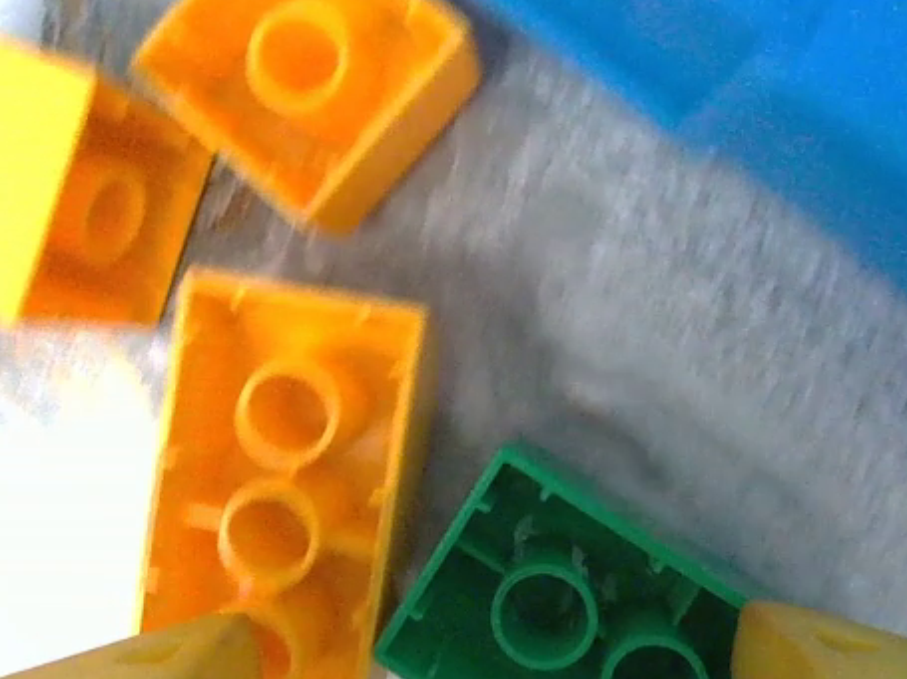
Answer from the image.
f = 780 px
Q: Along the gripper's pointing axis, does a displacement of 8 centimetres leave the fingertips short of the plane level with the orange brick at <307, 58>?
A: No
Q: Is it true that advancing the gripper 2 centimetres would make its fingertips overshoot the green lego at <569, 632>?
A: Yes
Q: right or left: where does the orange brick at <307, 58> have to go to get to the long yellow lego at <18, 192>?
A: Left
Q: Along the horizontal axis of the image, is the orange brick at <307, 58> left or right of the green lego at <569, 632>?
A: Left
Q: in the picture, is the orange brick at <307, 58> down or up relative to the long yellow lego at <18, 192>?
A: Up
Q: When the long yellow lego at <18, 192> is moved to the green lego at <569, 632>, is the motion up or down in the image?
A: Down
